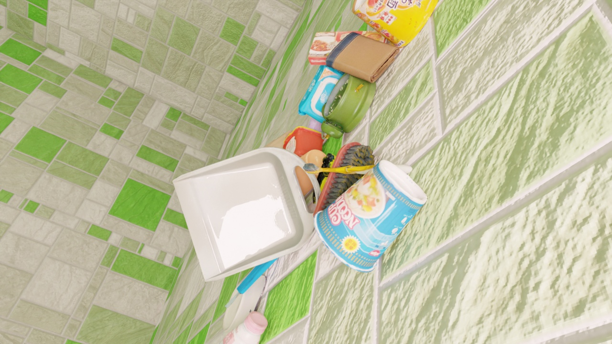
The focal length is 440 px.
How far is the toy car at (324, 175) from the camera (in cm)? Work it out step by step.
Opposite edges: (331, 153), (319, 185)
True size across the view ~ 6.4 cm
Apparent size = sqrt((331 - 319)**2 + (185 - 153)**2) = 34 px
Depth = focal length * true size / apparent size = 440 * 6.4 / 34 = 82.8 cm
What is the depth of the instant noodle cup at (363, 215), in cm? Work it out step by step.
Opposite edges: (331, 252), (416, 183)
True size across the view ~ 13.1 cm
Apparent size = sqrt((416 - 331)**2 + (252 - 183)**2) = 109 px
Depth = focal length * true size / apparent size = 440 * 13.1 / 109 = 52.9 cm
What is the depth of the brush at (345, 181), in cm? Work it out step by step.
Opposite edges: (313, 213), (373, 155)
True size across the view ~ 13.1 cm
Apparent size = sqrt((373 - 313)**2 + (213 - 155)**2) = 83 px
Depth = focal length * true size / apparent size = 440 * 13.1 / 83 = 69.4 cm
